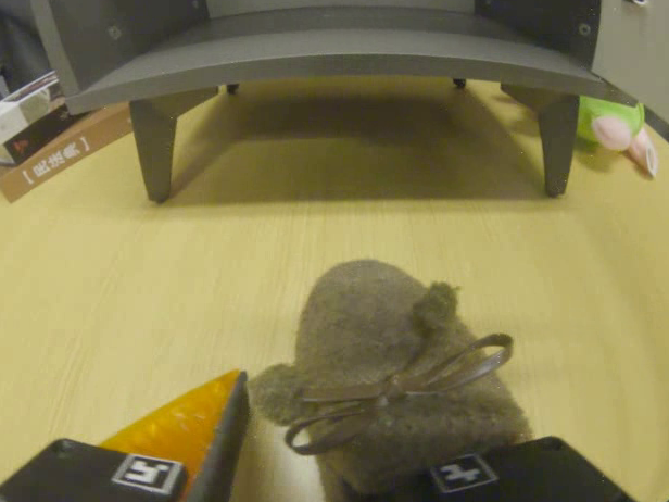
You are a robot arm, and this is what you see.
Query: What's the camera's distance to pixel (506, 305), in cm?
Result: Its depth is about 19.9cm.
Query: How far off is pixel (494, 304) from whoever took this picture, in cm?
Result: 20.0cm or so.
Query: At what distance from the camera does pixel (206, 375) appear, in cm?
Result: Roughly 16.8cm from the viewpoint.
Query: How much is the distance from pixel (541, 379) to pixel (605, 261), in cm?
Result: 13.9cm or so.
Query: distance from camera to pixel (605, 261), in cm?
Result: I'd estimate 22.3cm.
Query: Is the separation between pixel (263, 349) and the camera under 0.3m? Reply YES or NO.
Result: YES
